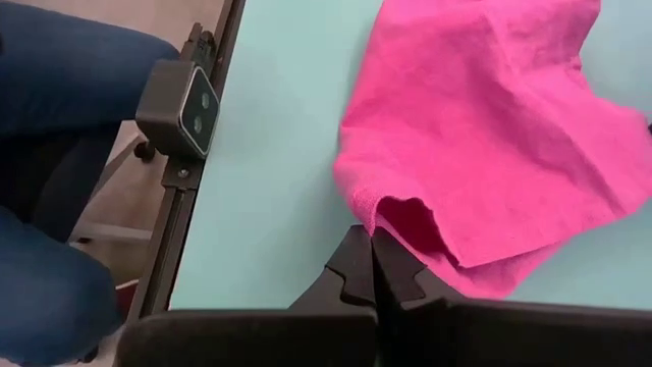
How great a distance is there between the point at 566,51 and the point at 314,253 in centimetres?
21.5

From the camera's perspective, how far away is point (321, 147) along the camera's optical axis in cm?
23.2

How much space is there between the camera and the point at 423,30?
205mm

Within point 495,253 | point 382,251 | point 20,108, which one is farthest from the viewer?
point 20,108

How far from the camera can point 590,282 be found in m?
0.209

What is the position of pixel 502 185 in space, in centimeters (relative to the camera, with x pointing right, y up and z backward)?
(10.2, 0.0, -19.2)

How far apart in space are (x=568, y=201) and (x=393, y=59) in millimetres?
133

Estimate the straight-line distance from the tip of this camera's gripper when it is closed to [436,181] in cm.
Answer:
10.1

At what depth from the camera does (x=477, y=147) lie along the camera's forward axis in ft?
0.656

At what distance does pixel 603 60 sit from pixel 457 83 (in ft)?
0.619

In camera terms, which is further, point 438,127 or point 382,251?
point 438,127

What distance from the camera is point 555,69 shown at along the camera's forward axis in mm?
217

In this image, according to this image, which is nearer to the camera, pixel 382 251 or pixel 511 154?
pixel 382 251

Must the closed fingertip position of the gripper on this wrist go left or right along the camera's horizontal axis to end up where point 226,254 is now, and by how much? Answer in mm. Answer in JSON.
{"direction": "left", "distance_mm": 72}

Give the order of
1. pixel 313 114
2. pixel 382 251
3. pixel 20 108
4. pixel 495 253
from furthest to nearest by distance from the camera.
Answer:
pixel 20 108, pixel 313 114, pixel 495 253, pixel 382 251

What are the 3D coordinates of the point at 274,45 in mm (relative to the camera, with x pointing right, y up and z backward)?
(-42, 111, -259)

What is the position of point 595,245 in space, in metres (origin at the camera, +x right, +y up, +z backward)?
(0.174, -0.039, -0.212)

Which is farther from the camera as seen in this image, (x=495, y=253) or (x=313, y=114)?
(x=313, y=114)

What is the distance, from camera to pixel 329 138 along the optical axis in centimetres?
23.5

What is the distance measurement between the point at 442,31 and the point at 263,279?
18.7 cm

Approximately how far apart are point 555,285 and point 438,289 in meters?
0.192

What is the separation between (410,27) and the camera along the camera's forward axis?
20.8 centimetres

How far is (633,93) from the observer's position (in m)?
0.277

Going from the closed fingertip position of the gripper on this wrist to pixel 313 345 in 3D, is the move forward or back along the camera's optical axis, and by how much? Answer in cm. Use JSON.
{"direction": "back", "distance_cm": 7.5}

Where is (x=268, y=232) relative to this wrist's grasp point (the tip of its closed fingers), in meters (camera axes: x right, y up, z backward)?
(-0.048, -0.011, -0.099)

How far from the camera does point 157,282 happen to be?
193 mm

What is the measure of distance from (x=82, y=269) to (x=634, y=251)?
54.0 cm
